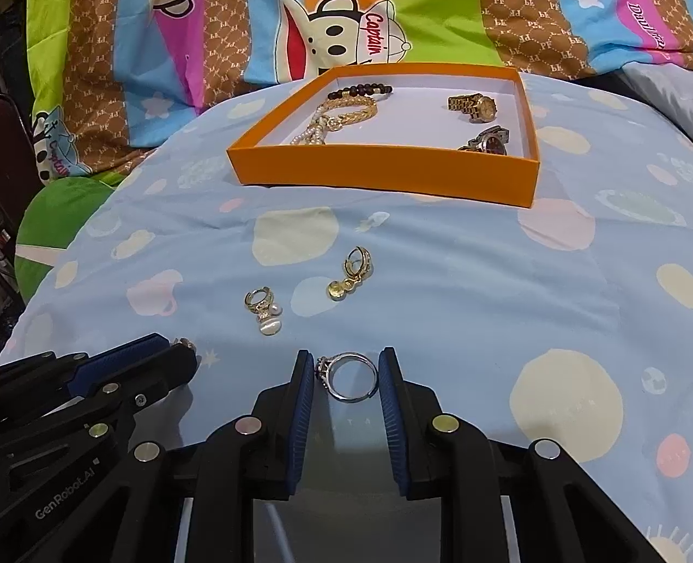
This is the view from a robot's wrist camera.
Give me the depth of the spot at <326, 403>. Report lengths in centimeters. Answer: Its depth is about 12.4 cm.
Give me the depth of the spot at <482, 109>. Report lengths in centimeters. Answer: Its depth is about 23.7 cm.
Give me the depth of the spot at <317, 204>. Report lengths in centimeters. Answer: Its depth is about 20.5 cm.
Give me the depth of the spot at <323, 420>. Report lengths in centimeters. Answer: Its depth is about 12.0 cm.
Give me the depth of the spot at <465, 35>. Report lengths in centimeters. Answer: Its depth is about 38.9 cm.
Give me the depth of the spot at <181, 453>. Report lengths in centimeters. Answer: Its depth is about 7.1 cm.
